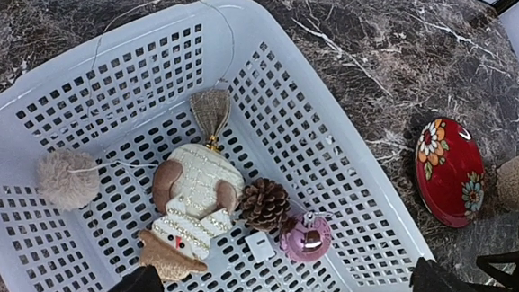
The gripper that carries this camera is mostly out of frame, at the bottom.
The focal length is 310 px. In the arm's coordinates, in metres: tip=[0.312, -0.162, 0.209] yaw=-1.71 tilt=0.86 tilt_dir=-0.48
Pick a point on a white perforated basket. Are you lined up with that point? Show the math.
White perforated basket: at (297, 128)
Spot straight below the gripper: (211, 255)
Error right in the image ≈ 0.061 m
Error up in the image ≈ 0.108 m
Image right, in the arm's axes = (cos(yaw), sin(yaw)) = (cos(-1.71), sin(-1.71)) = (-0.139, -0.990)
Image up, in the arm's axes = (-sin(yaw), cos(yaw)) = (0.990, -0.139)
Move = error right × image right + error up × image up = 0.061 × (-0.139, -0.990) + 0.108 × (0.990, -0.139) = (0.098, -0.075) m
Target = tip + move = (0.312, -0.162) + (0.098, -0.075) = (0.410, -0.237) m
Distance to move = √(0.098² + (-0.075)²) = 0.123 m
Lined up (within 0.02 m)? 0.123 ≥ 0.02, so no
